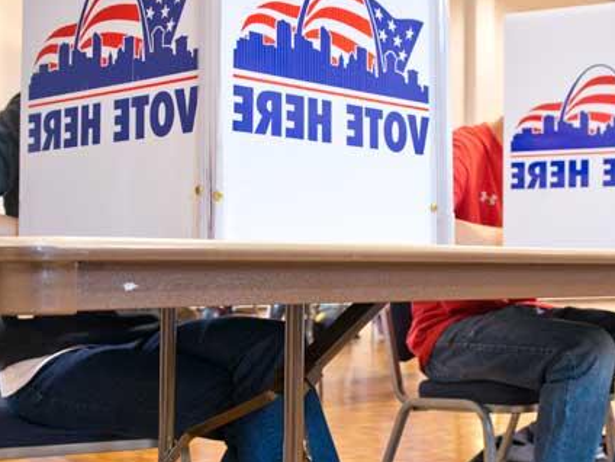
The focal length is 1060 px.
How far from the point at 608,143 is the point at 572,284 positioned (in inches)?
26.5

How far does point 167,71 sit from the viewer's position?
1017mm

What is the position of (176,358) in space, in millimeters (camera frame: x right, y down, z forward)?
(-164, 159, 1323)

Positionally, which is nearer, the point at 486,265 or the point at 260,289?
the point at 260,289

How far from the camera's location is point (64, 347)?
142 cm

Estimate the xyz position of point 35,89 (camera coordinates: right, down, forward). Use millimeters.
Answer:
(-296, -153, 1174)

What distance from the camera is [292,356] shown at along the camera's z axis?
1037 millimetres

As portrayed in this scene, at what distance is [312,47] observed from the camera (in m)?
1.03

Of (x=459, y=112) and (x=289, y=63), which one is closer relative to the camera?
(x=289, y=63)

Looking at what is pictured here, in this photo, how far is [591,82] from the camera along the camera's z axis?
1633 millimetres

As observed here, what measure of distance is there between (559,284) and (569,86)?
2.42ft

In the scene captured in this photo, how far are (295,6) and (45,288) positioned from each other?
1.50 ft

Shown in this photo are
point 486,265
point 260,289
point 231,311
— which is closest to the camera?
point 260,289

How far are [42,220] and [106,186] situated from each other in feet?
0.38

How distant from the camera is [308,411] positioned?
1227 millimetres

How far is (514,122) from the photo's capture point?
1.70 metres

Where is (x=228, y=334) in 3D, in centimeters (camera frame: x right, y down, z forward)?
(-10, 13, 134)

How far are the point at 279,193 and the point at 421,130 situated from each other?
20 cm

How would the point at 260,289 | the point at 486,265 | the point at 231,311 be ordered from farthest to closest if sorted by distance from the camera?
the point at 231,311 > the point at 486,265 > the point at 260,289

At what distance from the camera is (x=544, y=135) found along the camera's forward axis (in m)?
1.67

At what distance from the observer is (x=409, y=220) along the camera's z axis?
1.11 metres

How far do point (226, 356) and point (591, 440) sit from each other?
65cm

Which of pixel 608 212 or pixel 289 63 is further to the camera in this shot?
pixel 608 212
